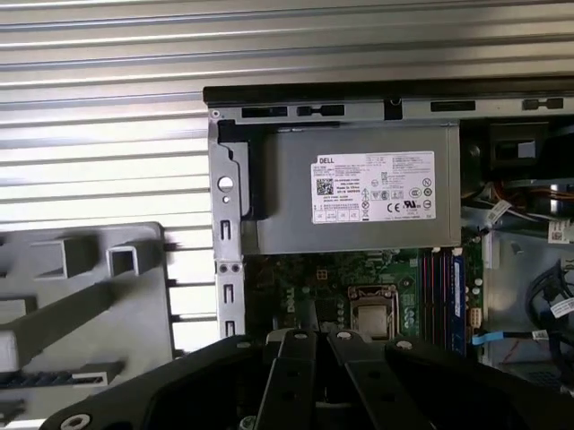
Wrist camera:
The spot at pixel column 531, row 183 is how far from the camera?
Approximately 29.2 centimetres.
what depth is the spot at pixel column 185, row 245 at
The camera is 38.1 centimetres from the spot at pixel column 185, row 245.
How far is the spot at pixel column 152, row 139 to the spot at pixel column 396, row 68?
Estimated: 26.5 centimetres.
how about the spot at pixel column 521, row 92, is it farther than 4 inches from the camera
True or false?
True
